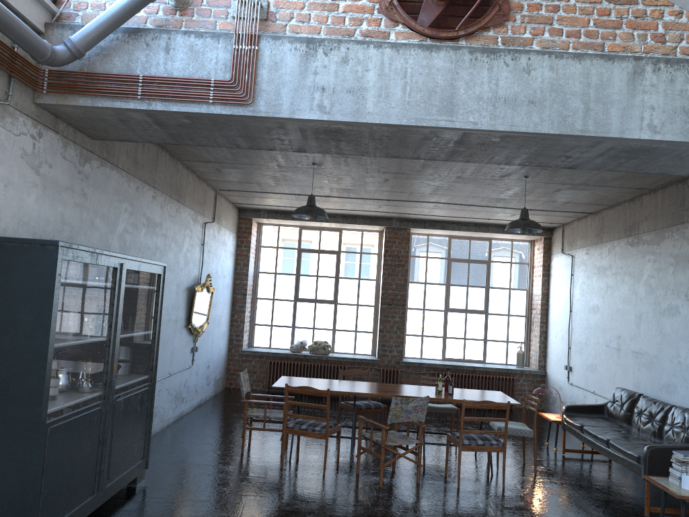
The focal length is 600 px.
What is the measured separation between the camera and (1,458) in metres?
4.04

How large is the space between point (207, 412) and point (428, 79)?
286 inches

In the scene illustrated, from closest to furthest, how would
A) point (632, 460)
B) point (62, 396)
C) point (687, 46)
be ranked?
point (62, 396) < point (687, 46) < point (632, 460)

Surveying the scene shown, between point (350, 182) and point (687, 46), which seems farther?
point (350, 182)

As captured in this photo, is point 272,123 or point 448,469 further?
point 448,469

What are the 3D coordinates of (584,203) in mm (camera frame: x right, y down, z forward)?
(3981, -910, 9902)

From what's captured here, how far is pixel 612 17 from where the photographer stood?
484cm

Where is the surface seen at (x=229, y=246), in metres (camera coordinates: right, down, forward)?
(-2.38, -0.26, 12.36)

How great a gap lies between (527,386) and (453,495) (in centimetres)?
683

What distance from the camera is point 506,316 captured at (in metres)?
13.6

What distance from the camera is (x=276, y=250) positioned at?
13838 millimetres

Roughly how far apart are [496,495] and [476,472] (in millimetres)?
879

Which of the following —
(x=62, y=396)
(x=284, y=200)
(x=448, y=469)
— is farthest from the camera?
(x=284, y=200)

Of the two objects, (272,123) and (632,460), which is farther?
(632,460)

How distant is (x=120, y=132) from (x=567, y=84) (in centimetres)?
392

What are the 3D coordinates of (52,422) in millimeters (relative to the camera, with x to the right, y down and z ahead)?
(-2088, 1173, 4272)

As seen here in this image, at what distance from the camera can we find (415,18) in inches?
202

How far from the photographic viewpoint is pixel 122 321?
545 centimetres

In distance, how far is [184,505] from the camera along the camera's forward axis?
559 cm

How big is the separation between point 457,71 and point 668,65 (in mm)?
1658

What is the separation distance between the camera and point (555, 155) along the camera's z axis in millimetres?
5315

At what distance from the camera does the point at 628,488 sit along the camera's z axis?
283 inches

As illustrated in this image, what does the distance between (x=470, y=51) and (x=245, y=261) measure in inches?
357
